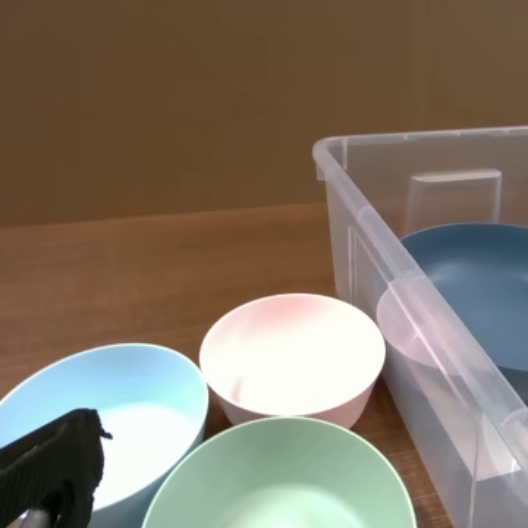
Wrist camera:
Ignoring sideways offset, the pale pink cup seen at (x=292, y=352) is ahead of the fingertips along the gripper's axis by 0.222 meters.
Looking down the gripper's axis, the fingertips are behind the light blue bowl seen at (x=132, y=380) by 0.177 meters.
The light blue bowl seen at (x=132, y=380) lies to the gripper's left.
Laterally, the pale pink cup seen at (x=292, y=352) lies away from the gripper tips by 0.032 meters left.
